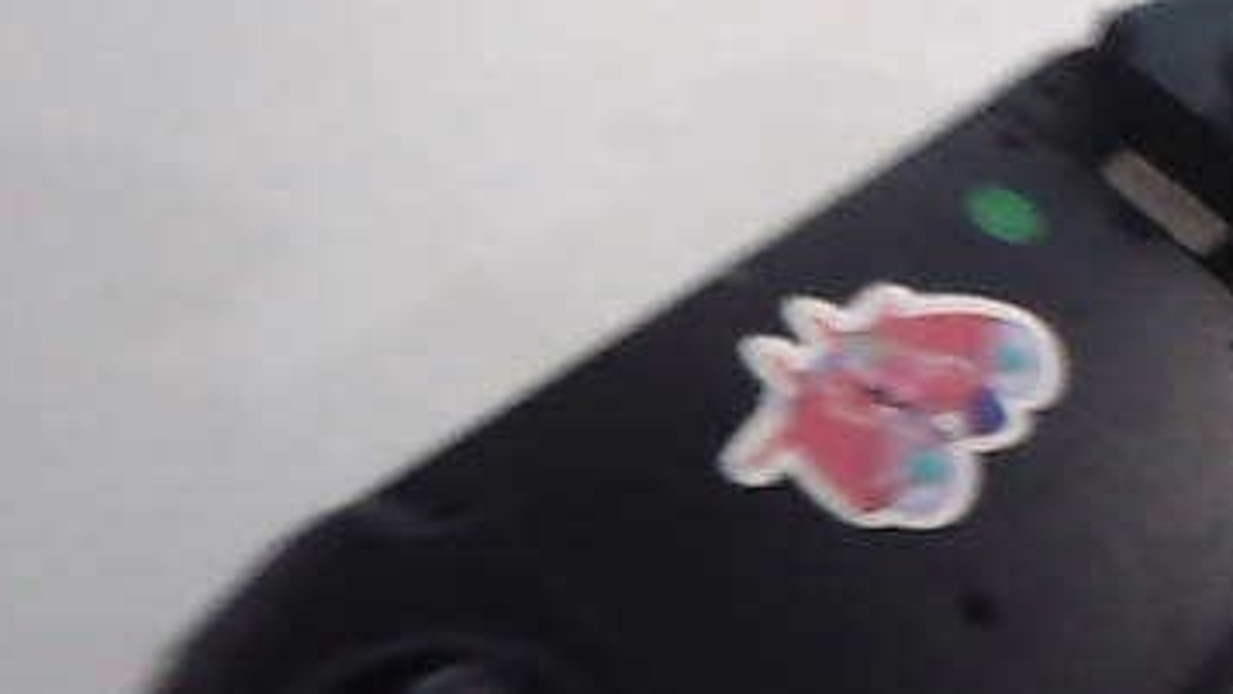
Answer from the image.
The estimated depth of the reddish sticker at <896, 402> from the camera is 20.1 cm.
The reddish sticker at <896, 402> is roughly 3.7 cm across.
